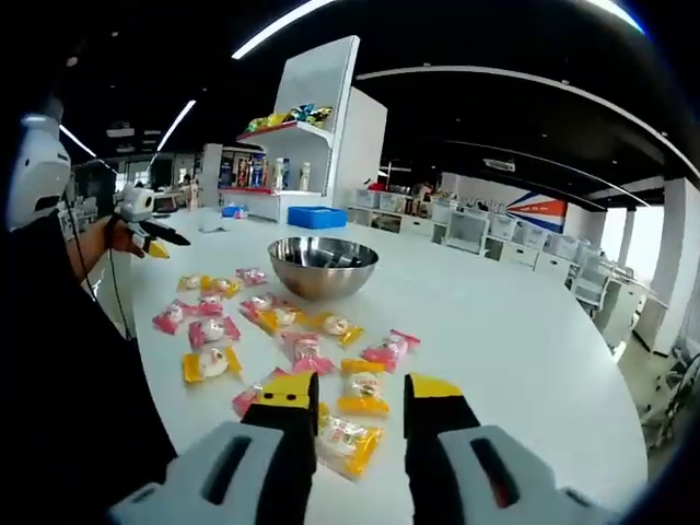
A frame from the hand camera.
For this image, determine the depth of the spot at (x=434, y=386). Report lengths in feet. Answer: The spot at (x=434, y=386) sits about 0.3 feet away.
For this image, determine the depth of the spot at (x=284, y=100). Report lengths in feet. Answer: The spot at (x=284, y=100) sits about 4.5 feet away.
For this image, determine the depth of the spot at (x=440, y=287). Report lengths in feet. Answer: The spot at (x=440, y=287) sits about 1.8 feet away.
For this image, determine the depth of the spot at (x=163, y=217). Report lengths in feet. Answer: The spot at (x=163, y=217) sits about 3.5 feet away.
